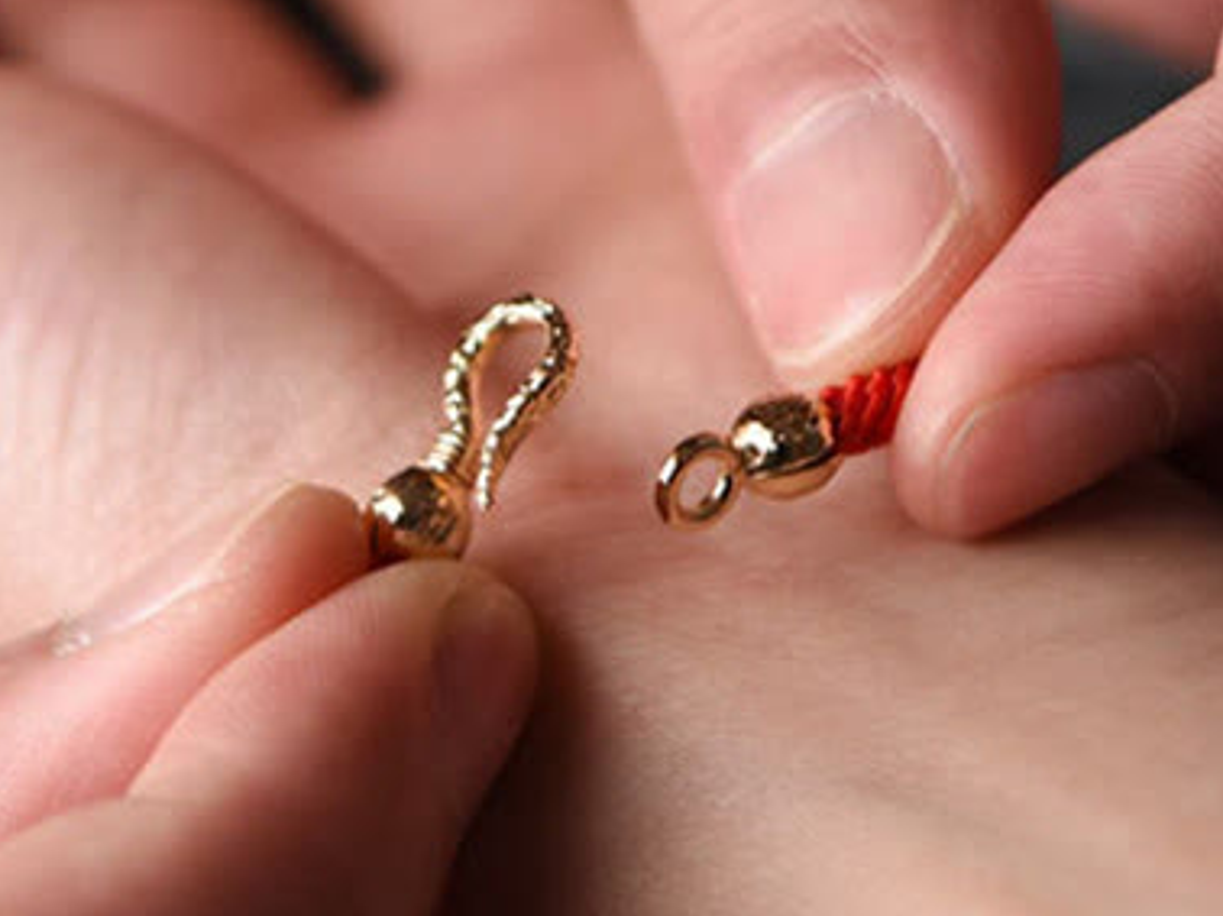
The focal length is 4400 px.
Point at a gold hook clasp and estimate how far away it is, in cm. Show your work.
Position in the image: (470, 441)
Edges: (396, 558), (554, 302)
Apparent size = √((554 - 396)² + (558 - 302)²) = 301 px
Real size ≈ 1.5 cm
Distance from the camera = focal length · real size / apparent size = 4400 · 1.5 / 301 = 21.9 cm
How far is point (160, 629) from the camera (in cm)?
19.4
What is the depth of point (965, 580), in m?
0.215
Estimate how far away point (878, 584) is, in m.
0.217
